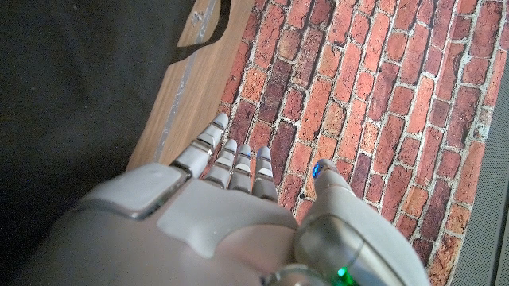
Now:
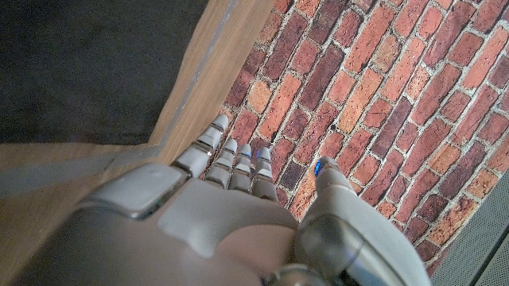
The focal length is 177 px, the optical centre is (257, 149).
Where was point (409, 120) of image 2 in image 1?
[372, 172]
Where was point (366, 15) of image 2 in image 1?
[307, 90]
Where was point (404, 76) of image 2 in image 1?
[355, 135]
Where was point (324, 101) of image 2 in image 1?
[288, 173]
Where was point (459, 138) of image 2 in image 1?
[422, 180]
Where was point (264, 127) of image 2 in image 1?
hidden
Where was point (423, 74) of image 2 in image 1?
[372, 128]
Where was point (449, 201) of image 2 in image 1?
[434, 242]
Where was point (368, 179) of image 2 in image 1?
hidden
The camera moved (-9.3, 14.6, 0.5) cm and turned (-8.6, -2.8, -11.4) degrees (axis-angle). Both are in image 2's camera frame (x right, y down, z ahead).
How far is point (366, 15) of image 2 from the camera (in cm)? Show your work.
Match in image 1: (307, 90)
Lens distortion: small, but non-square pixels can throw off triangulation
Estimated depth: about 51.0 cm
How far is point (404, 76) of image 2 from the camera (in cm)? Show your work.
Match in image 1: (355, 135)
Lens distortion: small, but non-square pixels can throw off triangulation
Estimated depth: about 53.6 cm
